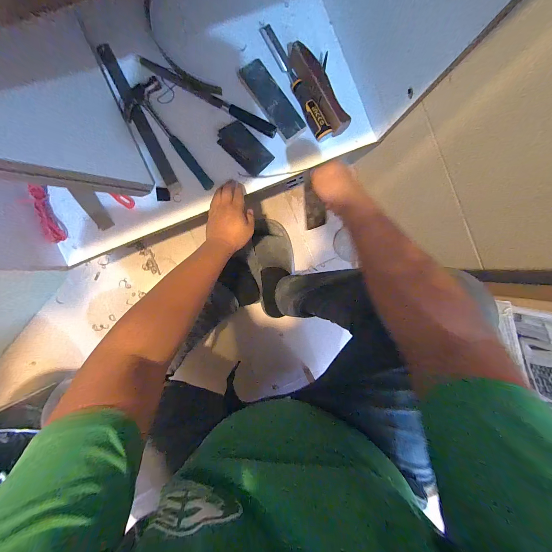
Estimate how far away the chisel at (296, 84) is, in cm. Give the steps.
Edge pixels: (260, 27), (326, 137)
True size: about 28.7 cm
Apparent size = sqrt((326 - 260)^2 + (137 - 27)^2) = 128 px
Focal length: about 230 px
Distance from the camera = focal length * true size / apparent size = 230 * 28.7 / 128 = 51.6 cm
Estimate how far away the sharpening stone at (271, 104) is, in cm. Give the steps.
Edge pixels: (246, 65), (297, 135)
True size: about 19.6 cm
Apparent size = sqrt((297 - 246)^2 + (135 - 65)^2) = 87 px
Distance from the camera = focal length * true size / apparent size = 230 * 19.6 / 87 = 51.8 cm
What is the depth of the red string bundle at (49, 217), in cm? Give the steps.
Edge pixels: (31, 184), (58, 242)
True size: about 13.4 cm
Apparent size = sqrt((58 - 31)^2 + (242 - 184)^2) = 64 px
Distance from the camera = focal length * true size / apparent size = 230 * 13.4 / 64 = 48.2 cm
